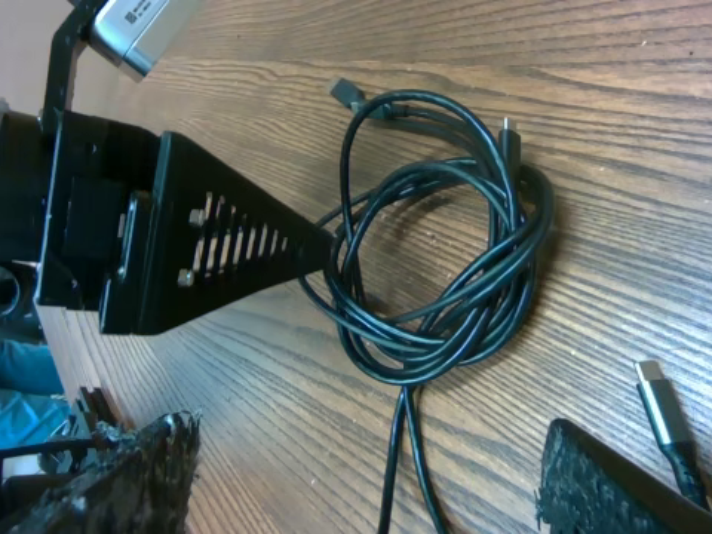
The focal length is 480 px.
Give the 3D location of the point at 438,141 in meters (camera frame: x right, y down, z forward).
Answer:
(0.045, -0.069, 0.263)

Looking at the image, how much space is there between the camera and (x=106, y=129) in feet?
0.516

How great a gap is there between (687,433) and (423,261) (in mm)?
135

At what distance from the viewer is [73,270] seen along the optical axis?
0.525 ft

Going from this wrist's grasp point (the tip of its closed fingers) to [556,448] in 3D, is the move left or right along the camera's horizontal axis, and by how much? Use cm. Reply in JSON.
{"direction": "right", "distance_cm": 3.3}

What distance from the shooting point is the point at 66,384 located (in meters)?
0.593

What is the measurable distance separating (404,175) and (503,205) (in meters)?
0.064

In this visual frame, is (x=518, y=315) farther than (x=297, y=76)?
No

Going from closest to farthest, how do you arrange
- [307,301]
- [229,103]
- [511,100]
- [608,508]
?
[608,508] → [511,100] → [307,301] → [229,103]

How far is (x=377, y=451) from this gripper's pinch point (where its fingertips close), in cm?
15.7

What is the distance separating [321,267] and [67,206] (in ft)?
0.306

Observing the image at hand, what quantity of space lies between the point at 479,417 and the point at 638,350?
0.232 ft

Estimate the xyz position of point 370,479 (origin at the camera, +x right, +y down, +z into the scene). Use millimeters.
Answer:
(7, 106, 240)

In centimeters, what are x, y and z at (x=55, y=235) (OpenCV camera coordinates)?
(-9.5, -1.0, 15.6)

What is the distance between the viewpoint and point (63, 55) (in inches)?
6.66

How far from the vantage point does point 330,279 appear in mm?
231

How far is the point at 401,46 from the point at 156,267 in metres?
0.225

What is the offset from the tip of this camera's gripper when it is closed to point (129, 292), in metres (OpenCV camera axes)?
(-0.075, -0.026, 0.060)

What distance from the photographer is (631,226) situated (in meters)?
0.182

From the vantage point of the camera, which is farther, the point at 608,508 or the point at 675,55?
the point at 675,55

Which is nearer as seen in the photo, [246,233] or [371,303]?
[246,233]

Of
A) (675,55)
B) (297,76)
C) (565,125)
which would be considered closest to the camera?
(675,55)

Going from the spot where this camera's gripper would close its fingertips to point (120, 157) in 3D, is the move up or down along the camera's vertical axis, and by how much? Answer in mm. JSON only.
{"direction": "up", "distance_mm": 71}

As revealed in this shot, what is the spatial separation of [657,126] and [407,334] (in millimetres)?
131

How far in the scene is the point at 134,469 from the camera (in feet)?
0.238

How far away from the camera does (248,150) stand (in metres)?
0.412

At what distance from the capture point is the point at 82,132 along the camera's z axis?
0.505 feet
